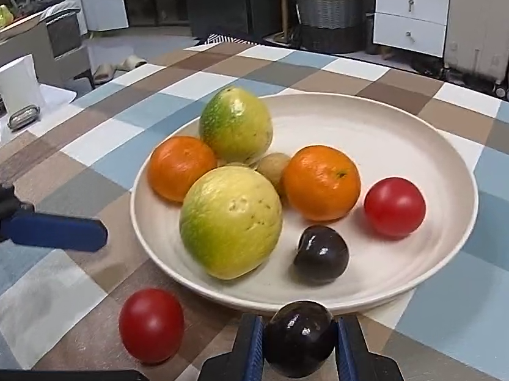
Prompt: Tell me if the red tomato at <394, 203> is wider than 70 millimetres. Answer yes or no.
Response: No

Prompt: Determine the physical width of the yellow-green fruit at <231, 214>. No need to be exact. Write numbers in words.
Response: Forty-eight millimetres

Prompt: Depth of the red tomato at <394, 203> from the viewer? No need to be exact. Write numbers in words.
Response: One hundred eighty-six millimetres

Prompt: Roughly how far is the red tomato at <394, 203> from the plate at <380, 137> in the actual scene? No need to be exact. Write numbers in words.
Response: Ninety-nine millimetres

